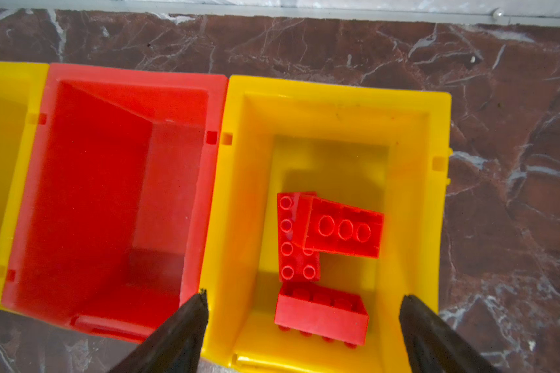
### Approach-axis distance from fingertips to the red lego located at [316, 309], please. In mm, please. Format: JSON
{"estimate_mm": 36}

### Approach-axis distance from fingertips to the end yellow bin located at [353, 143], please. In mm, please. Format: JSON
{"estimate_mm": 120}

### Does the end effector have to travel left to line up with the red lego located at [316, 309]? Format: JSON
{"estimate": false}

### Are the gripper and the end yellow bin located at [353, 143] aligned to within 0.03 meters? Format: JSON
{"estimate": false}

